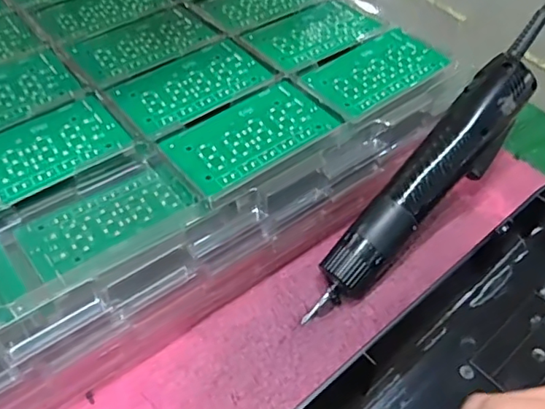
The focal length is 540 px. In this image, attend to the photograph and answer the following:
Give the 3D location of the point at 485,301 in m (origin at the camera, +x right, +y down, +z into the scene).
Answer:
(0.137, 0.062, 0.346)

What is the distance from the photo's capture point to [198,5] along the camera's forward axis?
459mm

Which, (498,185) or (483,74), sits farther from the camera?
(498,185)

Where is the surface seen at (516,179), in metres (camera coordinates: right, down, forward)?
(0.193, -0.020, 0.423)

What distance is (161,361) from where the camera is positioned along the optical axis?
31.5 cm

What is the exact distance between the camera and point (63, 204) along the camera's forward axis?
1.057 ft

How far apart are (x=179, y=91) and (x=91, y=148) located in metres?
0.078

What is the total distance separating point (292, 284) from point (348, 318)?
0.139 feet

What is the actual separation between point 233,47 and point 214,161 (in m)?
0.123

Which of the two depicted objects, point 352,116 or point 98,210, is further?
point 352,116

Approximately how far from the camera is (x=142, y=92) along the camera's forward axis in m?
0.377

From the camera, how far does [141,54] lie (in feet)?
1.344

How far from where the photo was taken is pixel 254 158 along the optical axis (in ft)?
1.102

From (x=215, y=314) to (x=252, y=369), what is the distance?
0.045 meters

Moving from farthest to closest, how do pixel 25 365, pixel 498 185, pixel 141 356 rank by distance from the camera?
1. pixel 498 185
2. pixel 141 356
3. pixel 25 365

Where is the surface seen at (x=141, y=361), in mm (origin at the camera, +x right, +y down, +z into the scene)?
(-77, 92, 315)

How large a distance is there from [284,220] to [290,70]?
0.124m

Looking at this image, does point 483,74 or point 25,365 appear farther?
point 483,74

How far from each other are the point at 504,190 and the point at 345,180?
0.139m

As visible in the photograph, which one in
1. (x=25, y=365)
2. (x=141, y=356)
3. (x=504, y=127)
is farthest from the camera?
(x=504, y=127)

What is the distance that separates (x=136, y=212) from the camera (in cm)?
32.1

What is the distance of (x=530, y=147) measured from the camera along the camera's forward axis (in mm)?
460

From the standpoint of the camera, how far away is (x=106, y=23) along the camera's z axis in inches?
17.26
